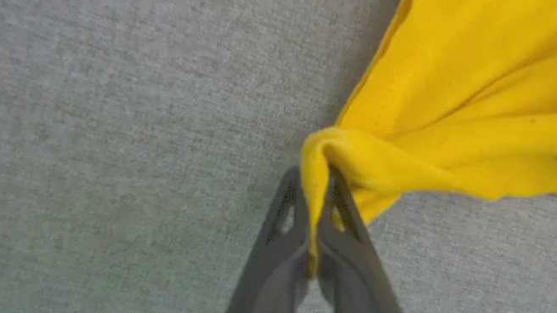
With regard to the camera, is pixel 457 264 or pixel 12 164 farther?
pixel 457 264

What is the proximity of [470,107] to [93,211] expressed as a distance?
0.350ft

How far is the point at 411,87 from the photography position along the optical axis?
0.369ft

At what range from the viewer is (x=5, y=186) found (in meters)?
0.097

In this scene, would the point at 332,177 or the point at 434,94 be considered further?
the point at 434,94

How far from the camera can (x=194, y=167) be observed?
0.106m

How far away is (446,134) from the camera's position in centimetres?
11.2

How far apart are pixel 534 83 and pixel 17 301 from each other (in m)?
0.154

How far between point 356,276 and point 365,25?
7.5cm

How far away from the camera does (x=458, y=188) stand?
112mm

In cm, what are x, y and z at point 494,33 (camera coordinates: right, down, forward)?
(6.6, -3.7, 12.2)

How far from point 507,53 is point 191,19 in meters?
0.094

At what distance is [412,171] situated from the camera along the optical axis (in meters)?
0.101

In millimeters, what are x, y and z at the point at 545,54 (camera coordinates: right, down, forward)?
(87, -33, 129)

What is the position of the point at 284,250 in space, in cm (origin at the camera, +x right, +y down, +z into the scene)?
(0.1, 1.7, 7.7)

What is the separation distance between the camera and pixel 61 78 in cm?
9.8

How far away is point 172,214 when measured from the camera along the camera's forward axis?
10.6 cm

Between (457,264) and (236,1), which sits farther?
(457,264)

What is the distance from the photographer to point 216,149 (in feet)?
0.352

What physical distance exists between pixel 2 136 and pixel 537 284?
0.163 meters
